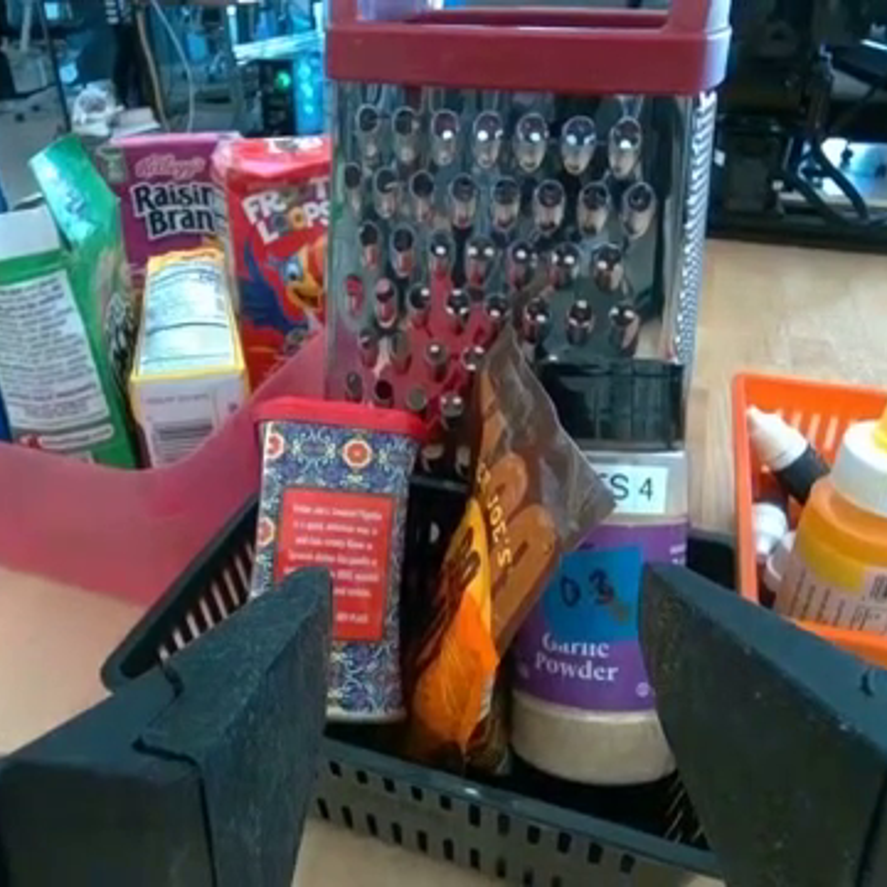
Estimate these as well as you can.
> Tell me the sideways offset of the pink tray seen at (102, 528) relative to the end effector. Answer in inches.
left 4.5 inches
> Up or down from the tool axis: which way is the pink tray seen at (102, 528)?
down
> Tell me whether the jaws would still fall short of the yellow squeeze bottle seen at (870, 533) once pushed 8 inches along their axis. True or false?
false
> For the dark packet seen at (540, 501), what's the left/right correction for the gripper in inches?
right 0.7 inches
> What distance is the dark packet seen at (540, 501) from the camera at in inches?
6.4 inches
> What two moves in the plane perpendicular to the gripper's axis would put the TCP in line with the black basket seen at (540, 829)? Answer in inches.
right 0.7 inches and down 3.3 inches
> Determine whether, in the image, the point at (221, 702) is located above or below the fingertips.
below
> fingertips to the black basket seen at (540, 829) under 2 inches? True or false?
false
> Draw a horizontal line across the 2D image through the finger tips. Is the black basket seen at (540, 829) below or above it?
below
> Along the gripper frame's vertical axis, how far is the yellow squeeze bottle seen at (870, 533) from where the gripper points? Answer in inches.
down 1.4 inches
